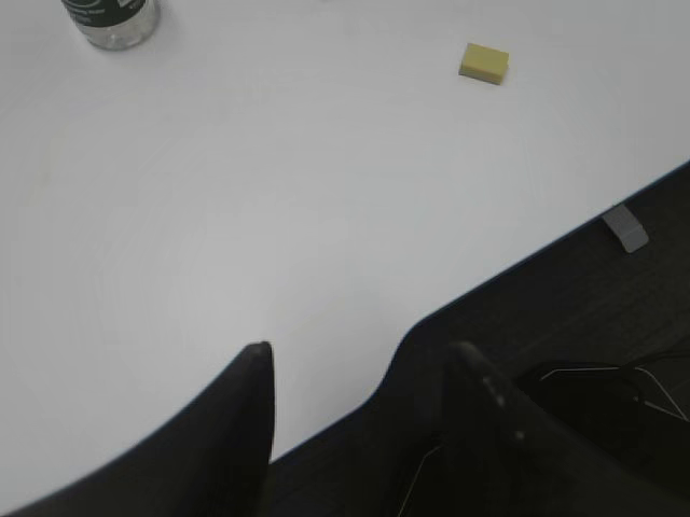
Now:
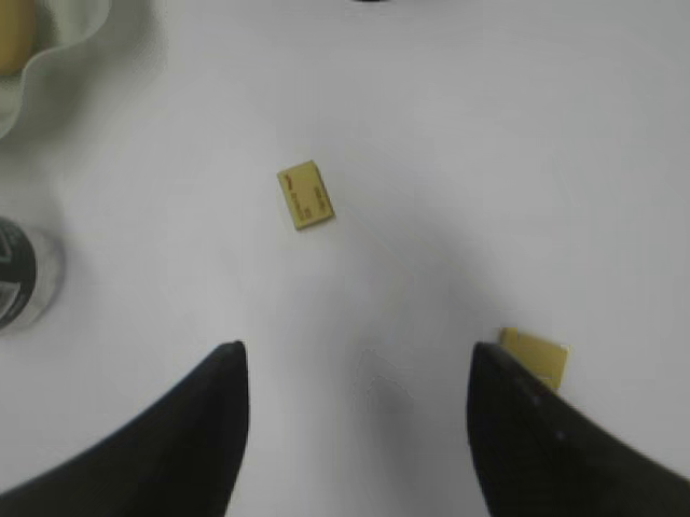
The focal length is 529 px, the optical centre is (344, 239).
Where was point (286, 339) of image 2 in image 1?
[312, 58]
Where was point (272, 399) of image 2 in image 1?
[302, 91]
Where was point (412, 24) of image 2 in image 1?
out of view
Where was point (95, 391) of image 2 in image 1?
[175, 85]
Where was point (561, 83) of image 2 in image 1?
out of view
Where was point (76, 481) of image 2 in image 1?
on the gripper
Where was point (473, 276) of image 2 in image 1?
[445, 22]
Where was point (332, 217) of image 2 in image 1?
out of view
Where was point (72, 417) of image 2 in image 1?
[158, 100]
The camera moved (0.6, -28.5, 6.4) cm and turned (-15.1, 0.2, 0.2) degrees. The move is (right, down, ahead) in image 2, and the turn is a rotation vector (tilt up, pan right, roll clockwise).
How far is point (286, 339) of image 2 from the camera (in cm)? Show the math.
Same point in image 1: (312, 58)
Lens distortion: small
Corrected for the turn = (312, 58) rotated by (15.1, -0.2, -0.2) degrees = (304, -118)
Shift in y = -118 - 339 = -457 px
Pixels from centre = -118 - 239 = -357 px
Depth = (focal length × move down - pixels from centre × move ahead) / shift = (529 × (-28.5) - (-357) × 6.4) / (-457) = (-15076.5 - (-2284.8)) / (-457) = -12791.7 / (-457) = 28.0 cm
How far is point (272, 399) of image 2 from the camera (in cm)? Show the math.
Same point in image 1: (302, 91)
Lens distortion: small
Corrected for the turn = (302, 91) rotated by (15.1, -0.2, -0.2) degrees = (294, -75)
Shift in y = -75 - 399 = -474 px
Pixels from centre = -75 - 239 = -314 px
Depth = (focal length × move down - pixels from centre × move ahead) / shift = (529 × (-28.5) - (-314) × 6.4) / (-474) = (-15076.5 - (-2009.6)) / (-474) = -13066.9 / (-474) = 27.6 cm
